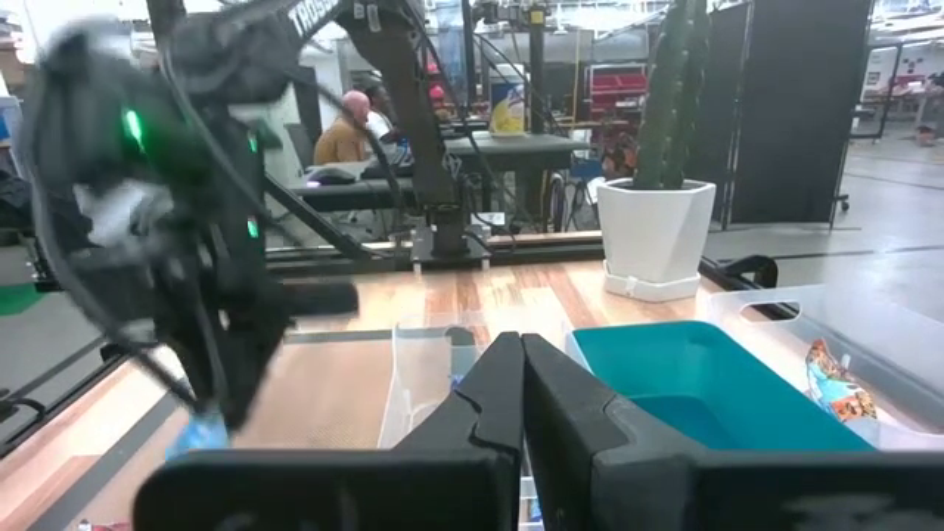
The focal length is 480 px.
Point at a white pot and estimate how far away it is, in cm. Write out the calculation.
Position in the image: (654, 220)
Edge pixels: (653, 301), (656, 191)
Size in pixels = √((656 − 653)² + (301 − 191)²) = 110 px
Physical size ≈ 14.3 cm
Distance from the camera = focal length × physical size ÷ size in pixels = 480 × 14.3 ÷ 110 = 62.4 cm
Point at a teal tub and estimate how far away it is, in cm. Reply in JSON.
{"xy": [673, 363], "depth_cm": 40.6}
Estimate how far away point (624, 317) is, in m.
0.57
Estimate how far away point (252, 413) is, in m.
0.41
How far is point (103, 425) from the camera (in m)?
0.41
